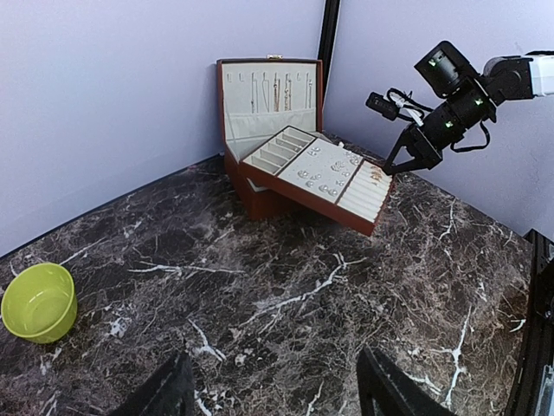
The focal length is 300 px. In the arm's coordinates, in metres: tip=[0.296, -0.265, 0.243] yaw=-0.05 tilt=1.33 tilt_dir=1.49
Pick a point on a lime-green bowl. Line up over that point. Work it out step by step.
Lime-green bowl: pixel (39, 301)
Going straight down, the gripper lands: below the picture
Offset right in the picture ≈ -0.303 m
Offset up in the picture ≈ 0.128 m
Picture right, in the arm's axes = (cos(yaw), sin(yaw)) = (cos(-0.05), sin(-0.05)) = (0.999, -0.050)
Picture up, in the arm's axes = (-sin(yaw), cos(yaw)) = (0.050, 0.999)
Move = offset right × picture right + offset up × picture up = -0.303 × (0.999, -0.050) + 0.128 × (0.050, 0.999) = (-0.296, 0.143) m
Target = tip + move = (0.296, -0.265) + (-0.296, 0.143) = (0.000, -0.122) m
Length of the move = √((-0.296)² + 0.143²) = 0.329 m
Already lined up (within 0.02 m)? 0.329 ≥ 0.02, so no
